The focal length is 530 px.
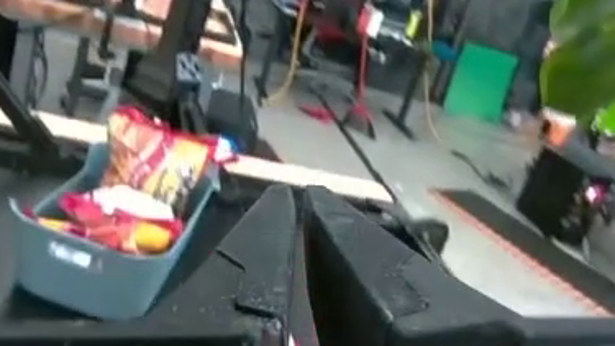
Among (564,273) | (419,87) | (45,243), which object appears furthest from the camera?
(419,87)

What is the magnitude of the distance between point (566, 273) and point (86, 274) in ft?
10.876

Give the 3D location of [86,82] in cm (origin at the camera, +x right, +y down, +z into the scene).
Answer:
(-111.9, -45.3, 257.9)

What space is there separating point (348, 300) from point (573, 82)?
0.196m

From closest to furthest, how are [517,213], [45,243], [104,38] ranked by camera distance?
[45,243] → [104,38] → [517,213]

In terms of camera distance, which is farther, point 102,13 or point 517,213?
point 517,213

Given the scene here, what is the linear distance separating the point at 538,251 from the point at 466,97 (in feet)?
6.788

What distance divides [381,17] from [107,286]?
4281mm

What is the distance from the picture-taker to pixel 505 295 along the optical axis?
107.81 inches

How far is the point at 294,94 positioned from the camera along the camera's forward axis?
459.8 cm

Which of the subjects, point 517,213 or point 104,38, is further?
point 517,213

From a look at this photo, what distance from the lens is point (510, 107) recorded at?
17.260ft

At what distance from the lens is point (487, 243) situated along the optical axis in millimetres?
3284

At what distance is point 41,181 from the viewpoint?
0.612 metres

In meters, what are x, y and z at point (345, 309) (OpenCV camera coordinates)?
(0.005, 0.019, 0.079)

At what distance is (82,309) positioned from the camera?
1.456 ft

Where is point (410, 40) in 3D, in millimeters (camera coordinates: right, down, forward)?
(872, -1137, 4567)

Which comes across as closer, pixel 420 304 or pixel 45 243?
pixel 420 304

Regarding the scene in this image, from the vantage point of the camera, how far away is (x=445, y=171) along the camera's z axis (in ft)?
14.158

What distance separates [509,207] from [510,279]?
3.877 feet

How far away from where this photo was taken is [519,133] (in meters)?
5.376

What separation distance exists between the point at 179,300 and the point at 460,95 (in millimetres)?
5292

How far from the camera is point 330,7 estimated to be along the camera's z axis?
4218 millimetres
